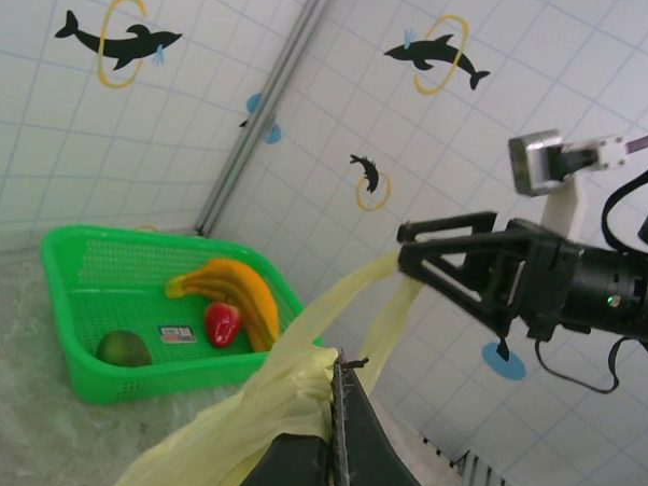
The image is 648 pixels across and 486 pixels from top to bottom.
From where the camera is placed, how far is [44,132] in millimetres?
560

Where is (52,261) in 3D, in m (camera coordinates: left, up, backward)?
(0.326, -0.022, -0.500)

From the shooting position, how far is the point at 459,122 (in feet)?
2.425

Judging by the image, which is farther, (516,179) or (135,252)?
(135,252)

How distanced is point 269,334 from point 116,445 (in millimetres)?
248

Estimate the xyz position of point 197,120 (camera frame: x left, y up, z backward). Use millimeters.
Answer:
(233, 225, -771)

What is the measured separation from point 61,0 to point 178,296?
0.435 m

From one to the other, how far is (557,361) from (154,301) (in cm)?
68.3

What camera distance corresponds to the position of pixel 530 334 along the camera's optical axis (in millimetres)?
258

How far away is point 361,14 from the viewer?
78.5cm

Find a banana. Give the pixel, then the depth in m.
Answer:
(239, 288), 0.693 m

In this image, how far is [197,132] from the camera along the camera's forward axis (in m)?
0.792

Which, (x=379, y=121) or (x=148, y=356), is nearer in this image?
(x=148, y=356)

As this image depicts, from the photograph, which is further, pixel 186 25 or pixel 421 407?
pixel 421 407

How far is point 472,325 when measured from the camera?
2.536 ft

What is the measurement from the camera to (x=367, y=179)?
0.824 m

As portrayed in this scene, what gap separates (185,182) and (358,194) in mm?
354

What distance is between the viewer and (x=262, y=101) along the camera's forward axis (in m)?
0.871
